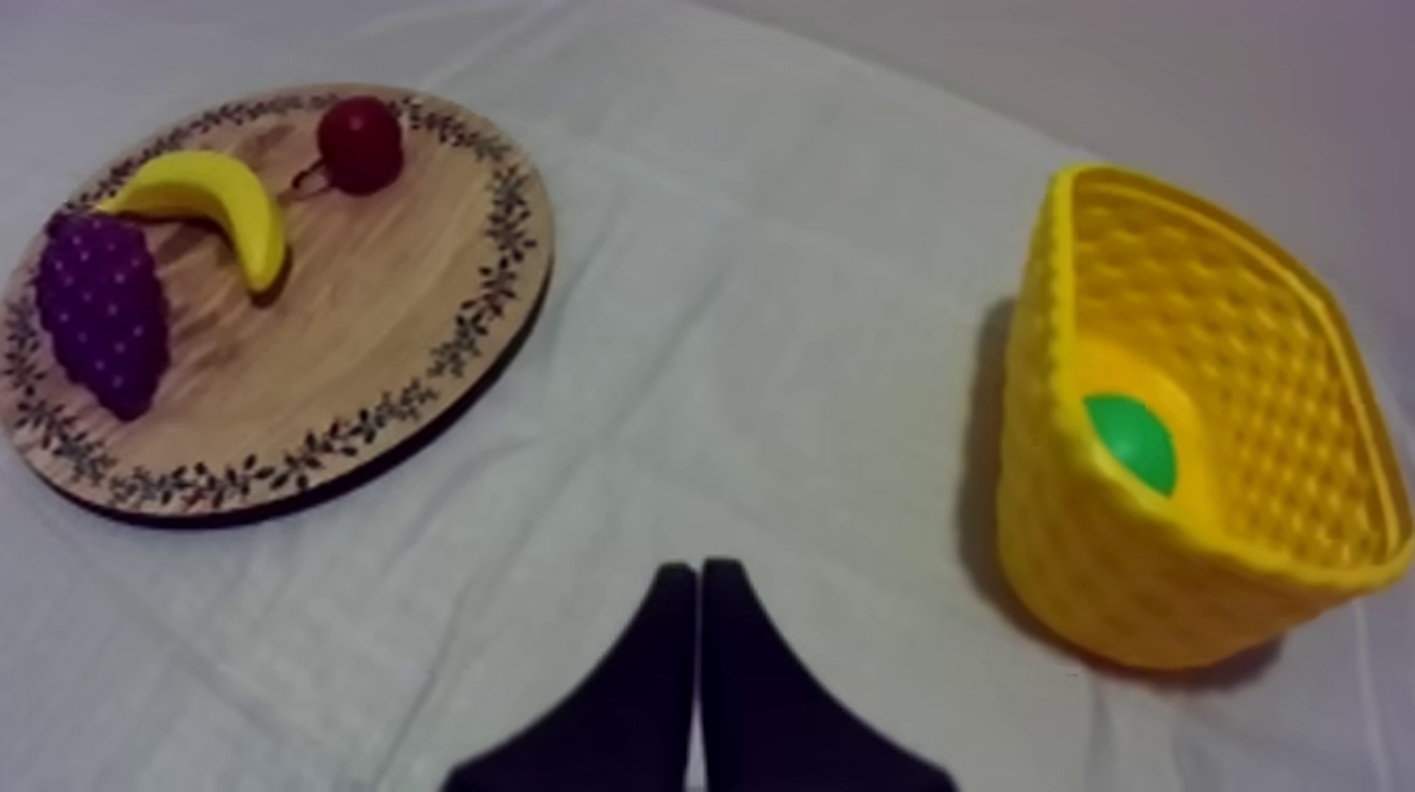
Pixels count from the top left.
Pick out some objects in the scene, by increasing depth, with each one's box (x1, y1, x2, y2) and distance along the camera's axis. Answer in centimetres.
- purple toy grapes: [36, 215, 168, 421]; 27.0 cm
- yellow basket: [998, 166, 1411, 668]; 31.2 cm
- green ball: [1084, 394, 1177, 495]; 32.5 cm
- yellow toy banana: [97, 152, 286, 295]; 33.4 cm
- round wooden board: [0, 86, 554, 524]; 34.2 cm
- red toy cherry: [316, 97, 404, 194]; 37.1 cm

